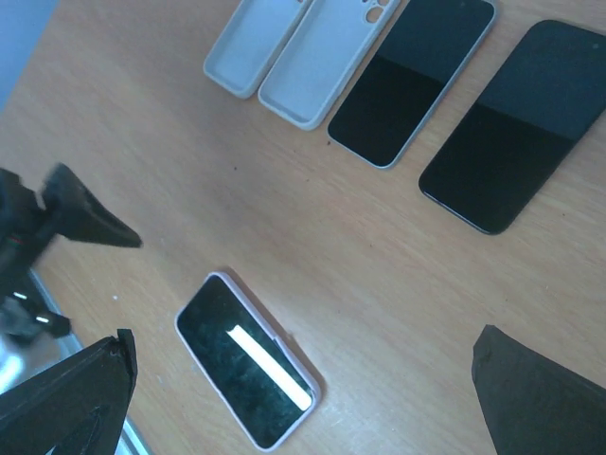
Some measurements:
Is more or less of the black phone located at (542, 101) found on the photo's left half than on its right half?
[a] less [b] more
-> a
Which edge of the image, left or right, should be trimmed inward to remove the black phone located at (542, 101) while keeping the dark phone located at (218, 327)?
[a] left [b] right
-> b
If each object's y is its pixel distance from the top edge of the image, which is farther from zero, the dark phone located at (218, 327) or the black phone located at (542, 101)?
[a] the dark phone [b] the black phone
-> a
